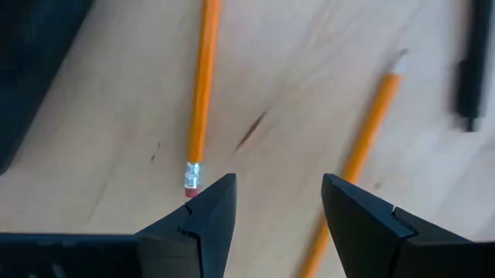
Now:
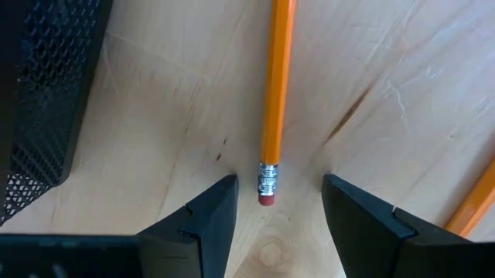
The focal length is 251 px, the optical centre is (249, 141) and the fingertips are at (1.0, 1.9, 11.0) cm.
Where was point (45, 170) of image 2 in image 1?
out of view
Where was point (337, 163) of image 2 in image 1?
[244, 164]
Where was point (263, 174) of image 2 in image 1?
[189, 170]
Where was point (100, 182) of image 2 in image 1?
[37, 180]
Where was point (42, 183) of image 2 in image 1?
out of view
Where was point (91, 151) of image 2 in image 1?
[33, 151]
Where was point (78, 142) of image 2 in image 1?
[21, 142]
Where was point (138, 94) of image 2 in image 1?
[87, 103]
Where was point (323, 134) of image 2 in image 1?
[234, 142]
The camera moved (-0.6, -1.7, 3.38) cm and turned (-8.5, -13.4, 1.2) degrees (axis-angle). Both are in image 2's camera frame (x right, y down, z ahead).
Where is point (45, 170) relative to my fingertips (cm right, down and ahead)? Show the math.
In image 1: out of view, so can't triangulate
Depth ~ 9.5 cm
Right of the camera ~ -7.9 cm
Down from the camera ~ 1.1 cm
Offset = (right, down, depth) - fingertips = (-7.9, 1.1, 9.5) - (1.0, 1.9, 11.0) = (-8.9, -0.8, -1.5) cm
Between the fingers? no
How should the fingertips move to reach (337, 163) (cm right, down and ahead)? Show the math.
In image 1: (244, 164)
Lens distortion: small
Without the rotation = (244, 164) rotated by (8.5, 13.4, -1.2) degrees = (304, 126)
Parallax in y = 126 - 163 = -37 px
Pixels from centre = 126 - 141 = -15 px
Depth = (focal length * move down - pixels from centre * move ahead) / parallax = (251 * (-1.7) - (-15) * 3.38) / (-37) = (-426.7 - (-50.7)) / (-37) = -376 / (-37) = 10.2 cm
Right of the camera = (x - centre x) * depth / focal length = (337 - 249) * 10.2 / 251 = 3.6 cm
Down from the camera = (y - centre y) * depth / focal length = (163 - 141) * 10.2 / 251 = 0.9 cm
Offset = (right, down, depth) - fingertips = (3.6, 0.9, 10.2) - (1.0, 1.9, 11.0) = (2.6, -1.0, -0.8) cm
Between the fingers? maybe
